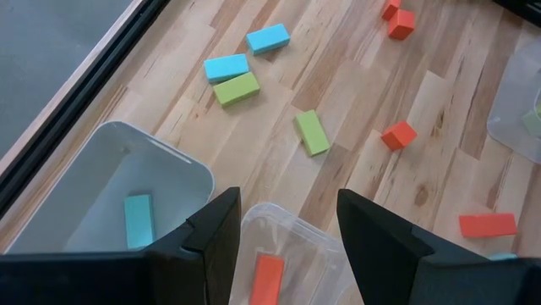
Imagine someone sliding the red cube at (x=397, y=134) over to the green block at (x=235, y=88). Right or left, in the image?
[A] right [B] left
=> B
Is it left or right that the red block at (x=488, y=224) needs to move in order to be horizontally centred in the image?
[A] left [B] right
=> A
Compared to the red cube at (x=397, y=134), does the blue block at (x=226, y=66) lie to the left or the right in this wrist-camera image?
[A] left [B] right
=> A
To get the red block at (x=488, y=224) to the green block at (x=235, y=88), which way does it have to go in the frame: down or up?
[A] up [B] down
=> A
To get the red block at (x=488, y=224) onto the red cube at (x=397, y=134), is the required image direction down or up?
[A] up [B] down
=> A
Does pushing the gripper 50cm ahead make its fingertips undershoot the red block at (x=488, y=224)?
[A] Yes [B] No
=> B
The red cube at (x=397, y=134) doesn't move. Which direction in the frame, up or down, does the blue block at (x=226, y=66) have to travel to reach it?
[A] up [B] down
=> B
